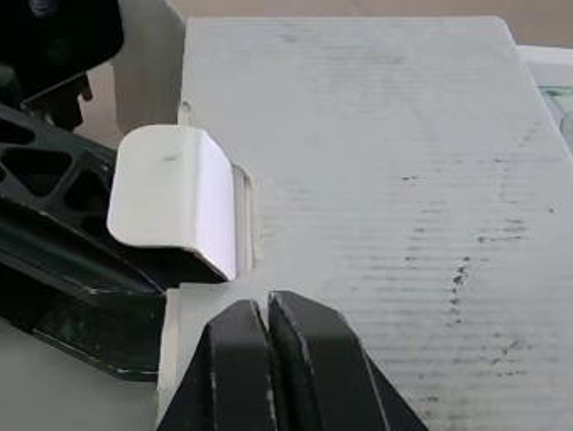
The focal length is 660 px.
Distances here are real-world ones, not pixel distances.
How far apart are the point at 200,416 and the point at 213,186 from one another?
0.171 feet

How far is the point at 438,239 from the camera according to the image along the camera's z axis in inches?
4.94

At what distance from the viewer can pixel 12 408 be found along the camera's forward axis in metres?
0.163

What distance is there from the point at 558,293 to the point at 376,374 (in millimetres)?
55

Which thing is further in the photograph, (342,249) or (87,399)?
(87,399)

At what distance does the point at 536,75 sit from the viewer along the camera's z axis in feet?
0.564

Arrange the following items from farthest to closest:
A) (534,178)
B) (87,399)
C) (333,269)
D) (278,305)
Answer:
1. (87,399)
2. (534,178)
3. (333,269)
4. (278,305)

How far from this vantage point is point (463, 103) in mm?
153

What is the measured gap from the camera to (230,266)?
0.111 meters

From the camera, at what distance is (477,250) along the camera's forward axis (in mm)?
124

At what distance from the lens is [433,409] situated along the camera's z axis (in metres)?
0.099

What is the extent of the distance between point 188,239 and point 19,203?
0.098 feet

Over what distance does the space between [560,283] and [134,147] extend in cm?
7.8

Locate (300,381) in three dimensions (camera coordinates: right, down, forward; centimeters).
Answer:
(0.1, 1.8, 7.2)

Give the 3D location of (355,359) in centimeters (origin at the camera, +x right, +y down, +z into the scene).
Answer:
(0.8, 1.6, 7.6)

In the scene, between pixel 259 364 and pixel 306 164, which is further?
pixel 306 164

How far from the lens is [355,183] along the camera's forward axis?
0.132 m

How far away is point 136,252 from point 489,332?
59 millimetres

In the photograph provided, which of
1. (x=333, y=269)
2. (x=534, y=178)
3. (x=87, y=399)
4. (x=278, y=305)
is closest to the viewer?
(x=278, y=305)

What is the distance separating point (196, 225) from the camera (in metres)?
0.100

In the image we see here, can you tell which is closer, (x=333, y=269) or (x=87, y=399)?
(x=333, y=269)

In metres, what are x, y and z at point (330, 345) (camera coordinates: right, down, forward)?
(0.005, 0.015, 0.077)
